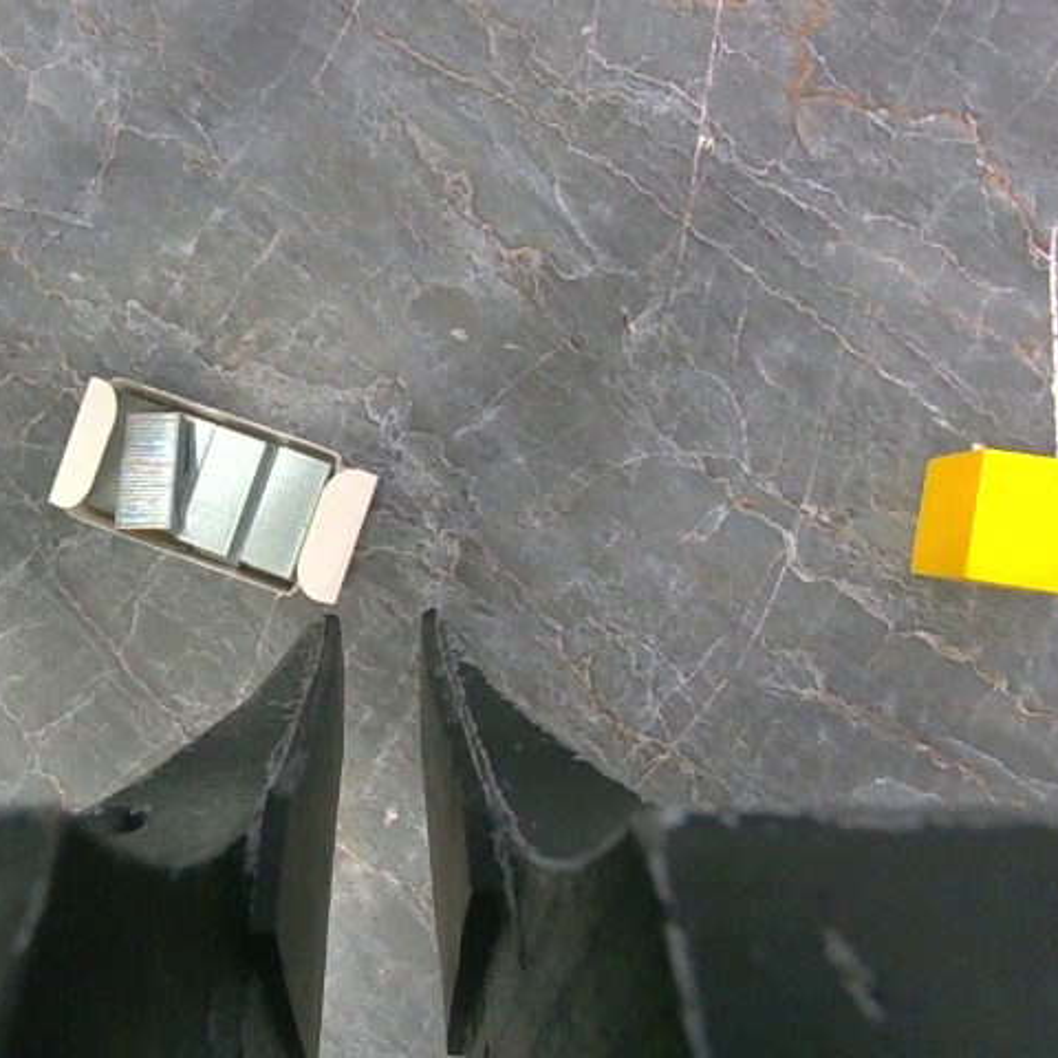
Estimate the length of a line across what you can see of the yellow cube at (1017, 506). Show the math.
True span: about 2.5 cm
Endpoints: (1006, 584), (1026, 454)
Span in the image = sqrt((1026 - 1006)^2 + (584 - 454)^2) = 132 px
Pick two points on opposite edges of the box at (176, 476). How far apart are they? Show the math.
True span: about 6.6 cm
Endpoints: (68, 438), (355, 539)
Span in the image = sqrt((355 - 68)^2 + (539 - 438)^2) = 304 px
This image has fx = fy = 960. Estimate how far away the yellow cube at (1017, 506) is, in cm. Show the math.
Depth = focal length * true span / span in the image = 960 * 2.5 / 132 = 18.2 cm
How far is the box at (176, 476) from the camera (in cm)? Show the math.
Depth = focal length * true span / span in the image = 960 * 6.6 / 304 = 20.8 cm
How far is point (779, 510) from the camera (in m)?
0.207
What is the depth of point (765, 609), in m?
0.207
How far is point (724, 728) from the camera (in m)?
0.208
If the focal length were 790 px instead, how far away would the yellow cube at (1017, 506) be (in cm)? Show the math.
Depth = focal length * true span / span in the image = 790 * 2.5 / 132 = 15.0 cm
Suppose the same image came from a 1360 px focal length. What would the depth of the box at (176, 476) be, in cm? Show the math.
Depth = focal length * true span / span in the image = 1360 * 6.6 / 304 = 29.5 cm
